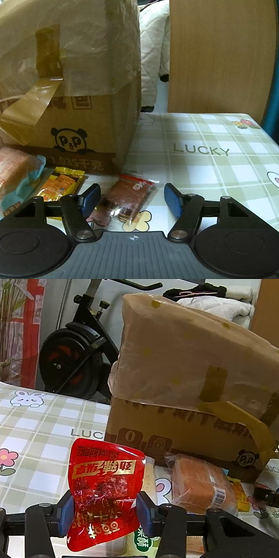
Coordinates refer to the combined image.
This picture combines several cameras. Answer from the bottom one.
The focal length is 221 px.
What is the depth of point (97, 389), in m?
1.351
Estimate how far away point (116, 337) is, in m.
1.378
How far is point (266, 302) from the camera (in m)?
0.438
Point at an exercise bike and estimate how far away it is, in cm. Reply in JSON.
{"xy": [80, 347], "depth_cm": 116.9}
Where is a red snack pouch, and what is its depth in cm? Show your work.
Pixel: (105, 492)
Endpoints: (98, 543), (109, 442)
Apparent span = sqrt((109 - 98)^2 + (543 - 442)^2) = 102 px
Real span ≈ 7.2 cm
Distance from the camera = focal length * real span / apparent span = 221 * 7.2 / 102 = 15.6 cm
